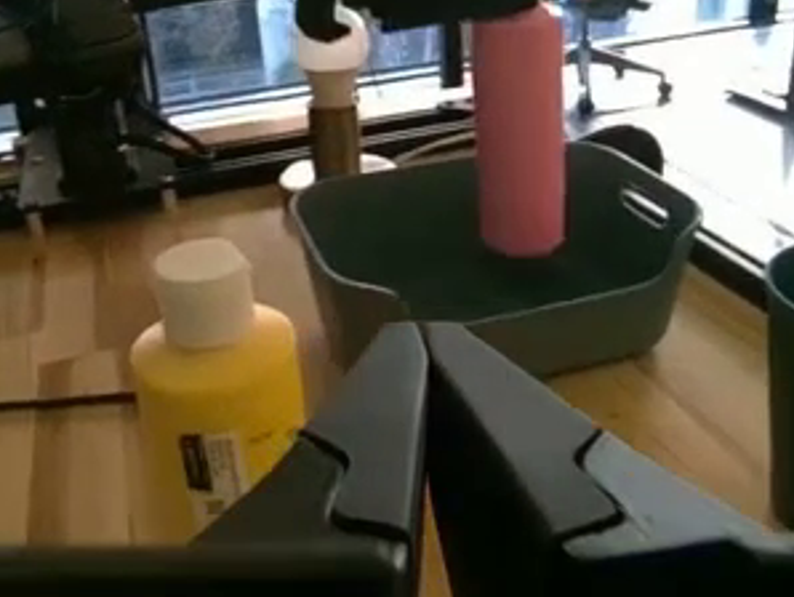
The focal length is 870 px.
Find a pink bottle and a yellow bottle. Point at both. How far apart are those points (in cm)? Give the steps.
Pink bottle: pixel (515, 43), depth ≈ 44.8 cm
Yellow bottle: pixel (214, 361), depth ≈ 24.2 cm
Gap across the image ≈ 17.7 cm
Depth gap = 44.8 − 24.2 = 20.6 cm
Total distance = √(gap across the image² + depth gap²) = √(17.7² + 20.6²) = 27.2 cm
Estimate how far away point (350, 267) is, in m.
0.53
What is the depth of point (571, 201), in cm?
55.0
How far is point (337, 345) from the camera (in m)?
0.46
